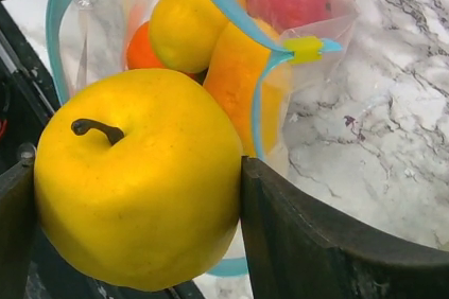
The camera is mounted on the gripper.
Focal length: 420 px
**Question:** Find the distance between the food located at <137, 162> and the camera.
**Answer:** roughly 120 mm

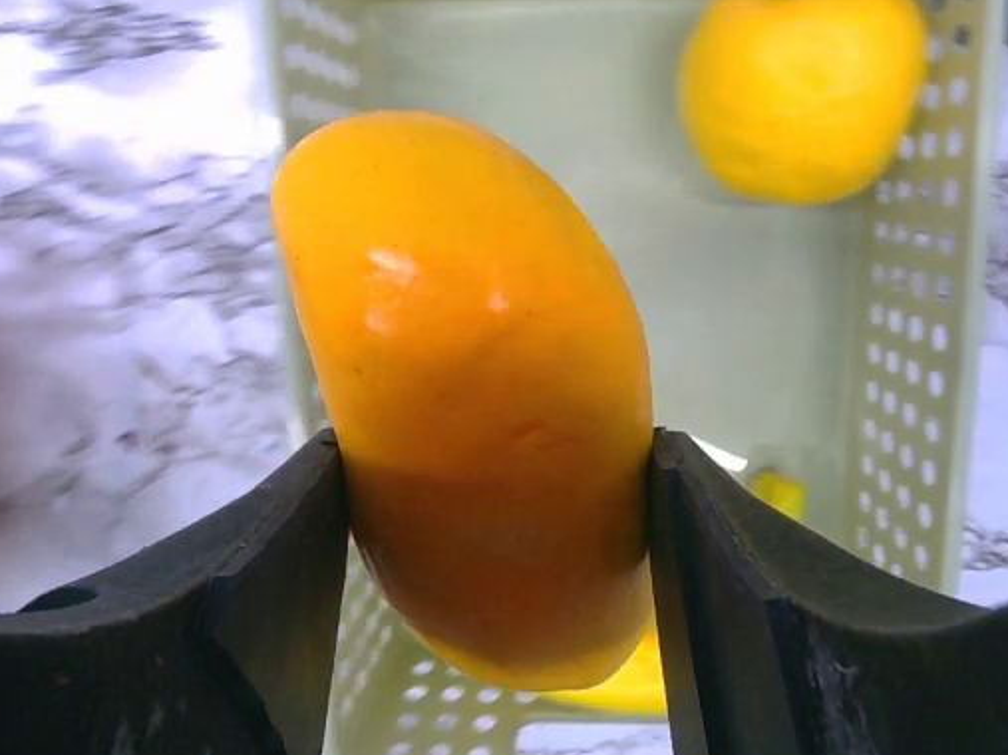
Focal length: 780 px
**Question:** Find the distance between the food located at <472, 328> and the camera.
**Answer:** roughly 109 mm

